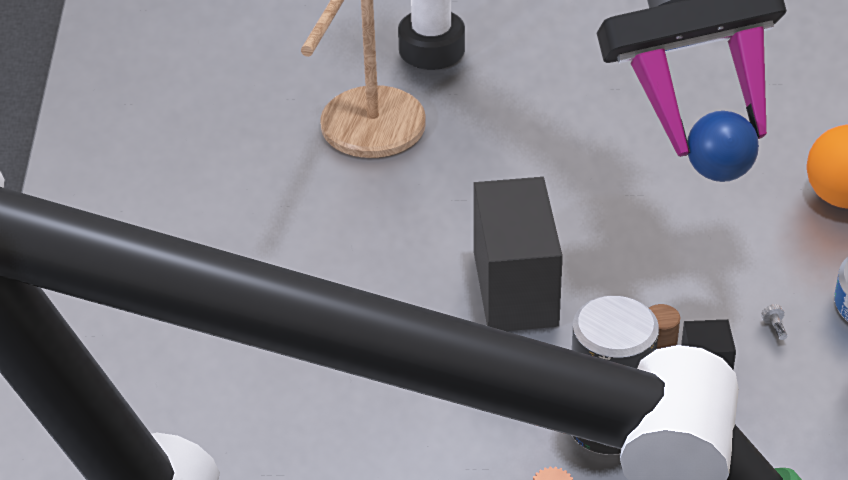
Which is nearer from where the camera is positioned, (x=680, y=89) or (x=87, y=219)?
(x=87, y=219)

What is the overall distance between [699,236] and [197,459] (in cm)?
60.6

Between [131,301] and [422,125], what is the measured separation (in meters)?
0.719

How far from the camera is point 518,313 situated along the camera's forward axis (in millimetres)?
1490

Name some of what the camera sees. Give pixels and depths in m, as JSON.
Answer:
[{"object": "box", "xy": [517, 254], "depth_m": 1.451}, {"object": "ball", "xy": [722, 146], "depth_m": 1.356}]

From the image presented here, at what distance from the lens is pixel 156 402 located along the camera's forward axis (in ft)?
4.760

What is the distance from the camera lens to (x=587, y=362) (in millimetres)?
1058

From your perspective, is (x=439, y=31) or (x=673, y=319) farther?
(x=439, y=31)

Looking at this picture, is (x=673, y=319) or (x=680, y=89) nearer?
(x=673, y=319)

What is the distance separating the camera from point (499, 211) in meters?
1.491

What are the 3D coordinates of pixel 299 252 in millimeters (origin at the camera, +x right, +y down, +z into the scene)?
(-114, 11, 1584)

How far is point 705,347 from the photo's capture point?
1.433 meters

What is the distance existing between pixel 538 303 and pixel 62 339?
0.527 m

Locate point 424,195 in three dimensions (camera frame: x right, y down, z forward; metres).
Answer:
(0.000, -0.042, 1.639)

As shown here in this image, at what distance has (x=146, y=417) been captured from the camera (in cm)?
143.9

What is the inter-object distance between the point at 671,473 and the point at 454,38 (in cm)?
79.7

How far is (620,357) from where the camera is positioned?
131.7 cm

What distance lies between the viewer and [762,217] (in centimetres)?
160.6
